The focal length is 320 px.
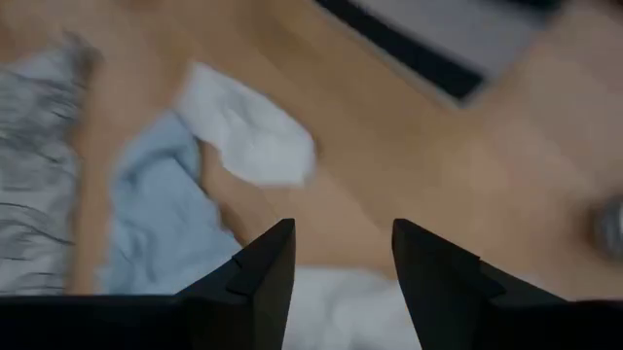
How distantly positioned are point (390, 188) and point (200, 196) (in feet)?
0.634

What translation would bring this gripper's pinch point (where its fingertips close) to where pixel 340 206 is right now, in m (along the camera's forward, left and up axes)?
(0.204, -0.015, -0.011)

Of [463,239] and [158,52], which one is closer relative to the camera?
[463,239]

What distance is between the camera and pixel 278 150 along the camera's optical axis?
324 millimetres

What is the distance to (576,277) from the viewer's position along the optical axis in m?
0.275

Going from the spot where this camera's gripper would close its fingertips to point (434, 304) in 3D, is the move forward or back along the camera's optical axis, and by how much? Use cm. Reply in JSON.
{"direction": "back", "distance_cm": 3.4}

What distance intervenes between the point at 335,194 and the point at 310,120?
8.6 cm

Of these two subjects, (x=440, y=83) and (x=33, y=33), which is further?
(x=33, y=33)

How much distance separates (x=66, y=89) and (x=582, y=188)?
55.6cm

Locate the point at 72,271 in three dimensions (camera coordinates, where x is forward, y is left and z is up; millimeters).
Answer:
(328, 253, -100)

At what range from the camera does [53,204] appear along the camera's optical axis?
13.00 inches

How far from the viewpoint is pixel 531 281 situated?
279 mm

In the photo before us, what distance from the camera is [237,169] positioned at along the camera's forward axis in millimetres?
330

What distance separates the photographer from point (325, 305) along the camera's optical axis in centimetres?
27.4

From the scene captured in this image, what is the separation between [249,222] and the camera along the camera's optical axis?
1.047ft

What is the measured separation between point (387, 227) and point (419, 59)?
0.182 m

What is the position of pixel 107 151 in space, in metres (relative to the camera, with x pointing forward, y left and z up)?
(0.357, 0.236, 0.029)

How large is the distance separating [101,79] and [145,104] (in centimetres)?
7.4

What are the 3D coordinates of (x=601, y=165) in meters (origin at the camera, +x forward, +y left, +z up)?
(0.294, -0.270, 0.010)

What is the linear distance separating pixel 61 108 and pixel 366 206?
35.8 centimetres

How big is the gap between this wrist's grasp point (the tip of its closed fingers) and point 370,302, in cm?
17.9

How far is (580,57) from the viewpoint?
0.321 metres

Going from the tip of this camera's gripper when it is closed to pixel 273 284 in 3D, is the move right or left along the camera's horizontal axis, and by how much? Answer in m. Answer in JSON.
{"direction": "left", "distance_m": 0.020}

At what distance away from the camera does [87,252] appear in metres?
0.331

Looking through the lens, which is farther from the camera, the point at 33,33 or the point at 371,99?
the point at 33,33
